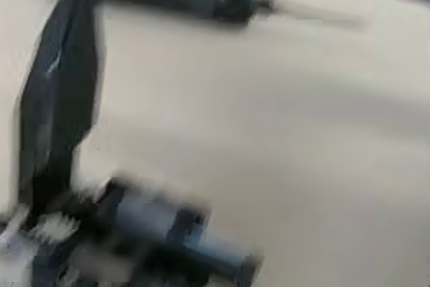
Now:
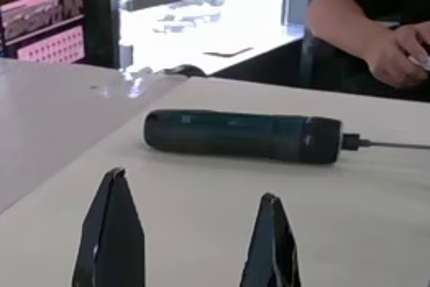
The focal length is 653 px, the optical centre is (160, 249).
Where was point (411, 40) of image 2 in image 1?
out of view
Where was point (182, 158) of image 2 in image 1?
hidden
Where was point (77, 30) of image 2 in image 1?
out of view
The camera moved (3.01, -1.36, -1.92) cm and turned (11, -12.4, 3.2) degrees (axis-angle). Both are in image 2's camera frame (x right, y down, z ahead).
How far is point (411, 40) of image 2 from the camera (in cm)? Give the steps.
In image 1: out of view, so can't triangulate
Depth: about 87.3 cm
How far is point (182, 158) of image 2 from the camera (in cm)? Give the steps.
In image 1: hidden, so can't triangulate
Depth: about 57.6 cm
